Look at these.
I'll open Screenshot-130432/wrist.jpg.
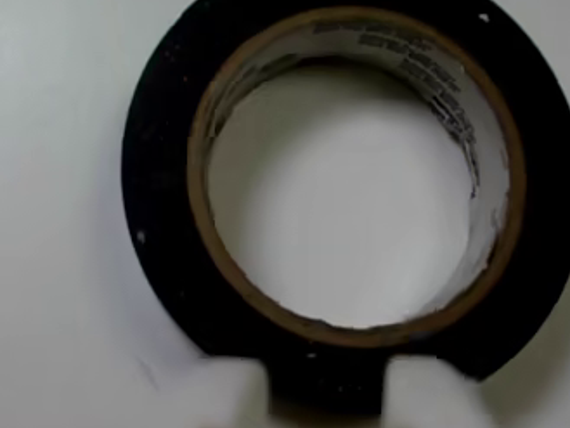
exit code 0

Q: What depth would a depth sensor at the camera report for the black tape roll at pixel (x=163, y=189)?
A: about 0.164m
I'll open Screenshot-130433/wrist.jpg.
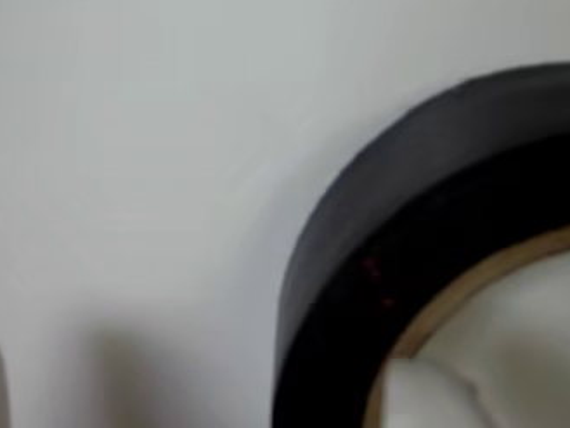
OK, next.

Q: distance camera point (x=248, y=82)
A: about 0.114m
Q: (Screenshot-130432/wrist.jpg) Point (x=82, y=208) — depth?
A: about 0.184m
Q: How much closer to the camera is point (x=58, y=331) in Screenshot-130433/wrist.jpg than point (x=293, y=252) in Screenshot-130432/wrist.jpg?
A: 0.070m
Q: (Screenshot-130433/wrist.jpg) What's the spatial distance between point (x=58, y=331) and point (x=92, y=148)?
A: about 0.051m
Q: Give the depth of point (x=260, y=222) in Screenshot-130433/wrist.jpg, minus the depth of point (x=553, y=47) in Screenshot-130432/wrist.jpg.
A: -0.094m
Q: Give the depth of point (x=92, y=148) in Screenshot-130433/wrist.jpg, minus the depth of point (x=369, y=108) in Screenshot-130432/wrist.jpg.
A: -0.089m
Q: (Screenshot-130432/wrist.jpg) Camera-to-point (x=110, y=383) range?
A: about 0.166m
